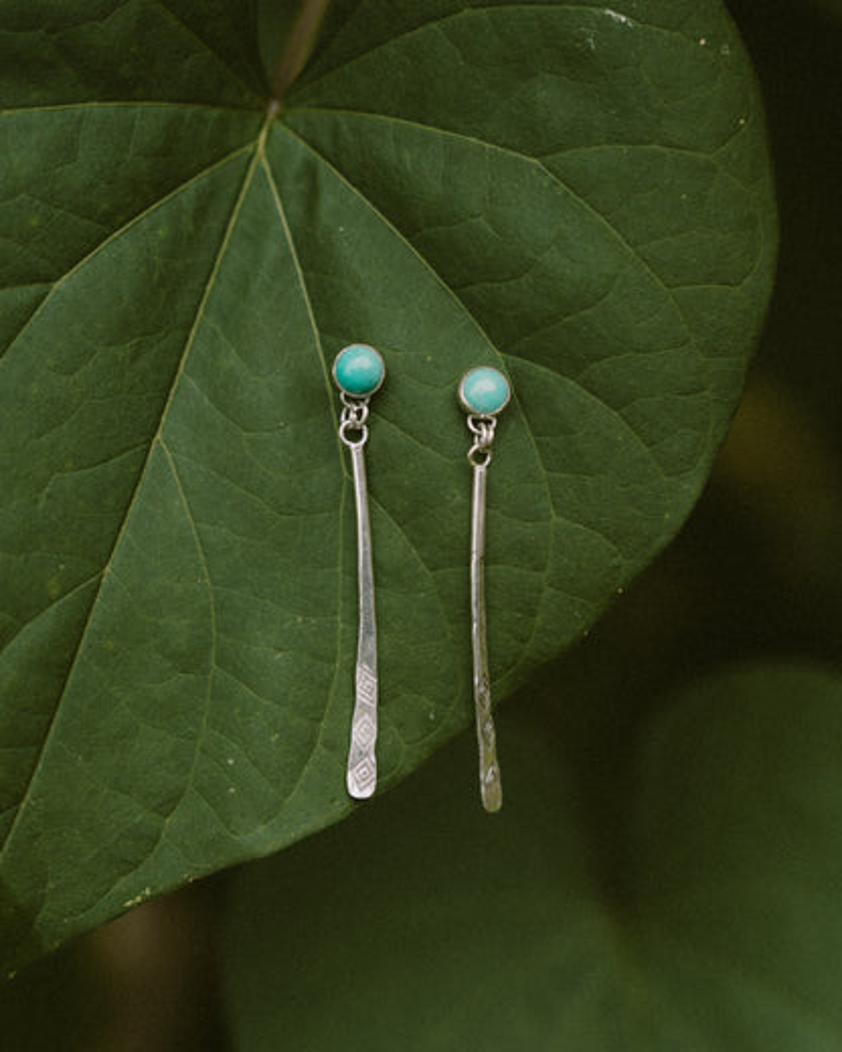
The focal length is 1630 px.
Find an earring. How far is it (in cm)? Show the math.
Pixel: (355, 437)
Edge pixels: (359, 344), (363, 798)
Size in pixels = sqrt((363 - 359)^2 + (798 - 344)^2) = 454 px
Actual size: about 5.4 cm
Distance = focal length * actual size / size in pixels = 1630 * 5.4 / 454 = 19.4 cm
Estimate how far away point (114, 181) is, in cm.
19.3
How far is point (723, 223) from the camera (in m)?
0.196
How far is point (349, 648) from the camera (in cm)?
19.5
